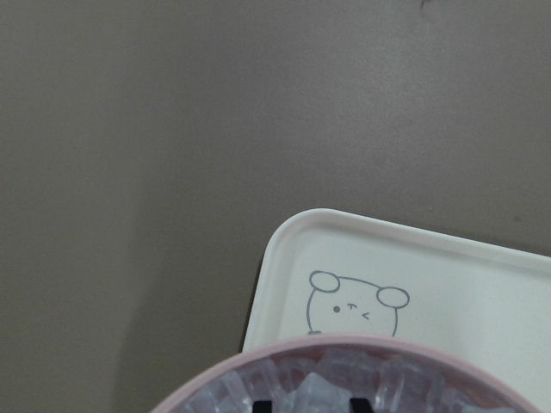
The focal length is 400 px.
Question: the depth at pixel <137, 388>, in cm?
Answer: Its depth is about 23.3 cm.

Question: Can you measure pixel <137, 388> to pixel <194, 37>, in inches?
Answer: Somewhere around 9.0 in.

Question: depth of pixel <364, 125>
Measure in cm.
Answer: The depth is 26.3 cm.

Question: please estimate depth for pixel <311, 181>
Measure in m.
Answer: Maybe 0.256 m.

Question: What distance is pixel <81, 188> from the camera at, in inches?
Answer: Its depth is about 10.1 in.

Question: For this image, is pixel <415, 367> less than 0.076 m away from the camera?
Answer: nope

